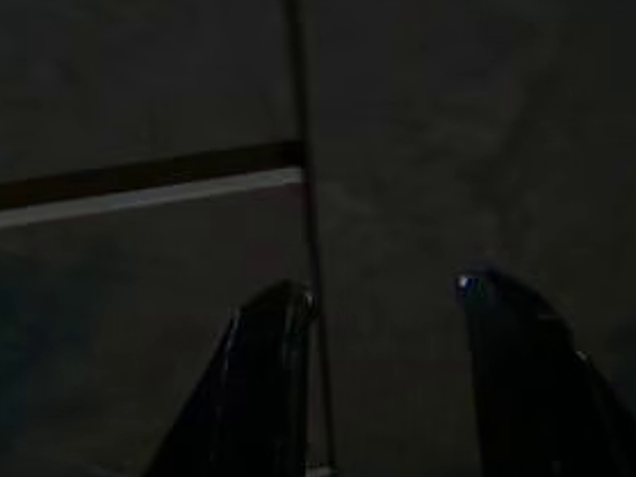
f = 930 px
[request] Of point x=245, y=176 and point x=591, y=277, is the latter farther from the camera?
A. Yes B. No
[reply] A.
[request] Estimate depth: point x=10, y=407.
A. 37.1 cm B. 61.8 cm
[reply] A.
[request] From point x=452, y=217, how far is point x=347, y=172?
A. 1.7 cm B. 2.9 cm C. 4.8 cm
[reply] C.
